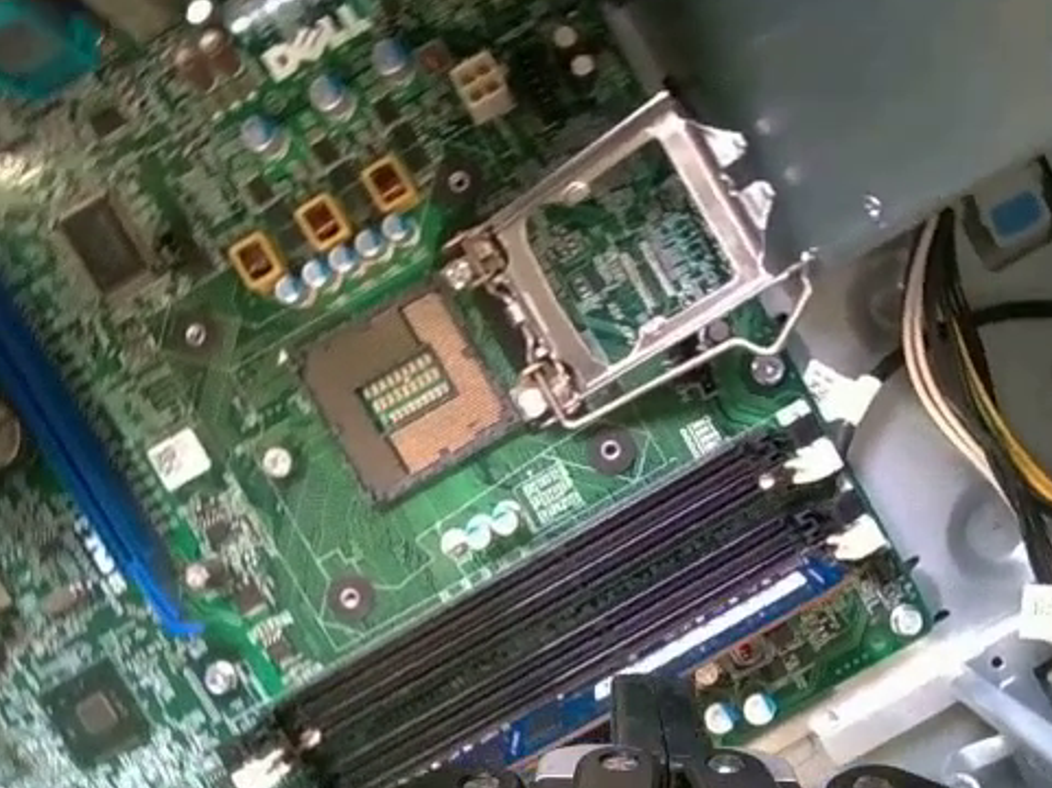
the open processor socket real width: 1.6 inches
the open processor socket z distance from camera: 8.4 inches
